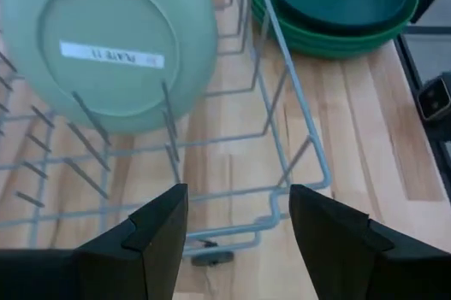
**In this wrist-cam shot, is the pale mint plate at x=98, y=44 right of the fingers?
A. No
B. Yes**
A

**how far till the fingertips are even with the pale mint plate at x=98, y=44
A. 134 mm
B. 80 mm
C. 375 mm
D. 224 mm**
A

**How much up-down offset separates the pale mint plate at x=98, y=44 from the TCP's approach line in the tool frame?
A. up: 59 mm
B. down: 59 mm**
A

